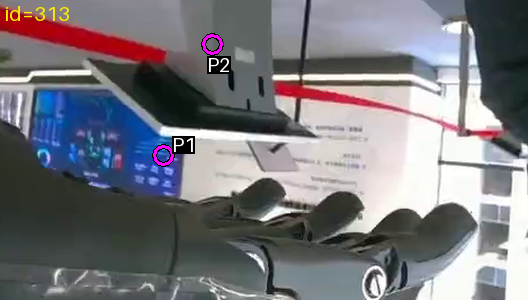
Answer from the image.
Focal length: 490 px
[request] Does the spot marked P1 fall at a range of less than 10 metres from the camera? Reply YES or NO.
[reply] YES.
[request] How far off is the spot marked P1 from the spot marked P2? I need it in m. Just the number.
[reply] 6.27
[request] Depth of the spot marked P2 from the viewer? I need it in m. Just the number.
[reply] 1.07
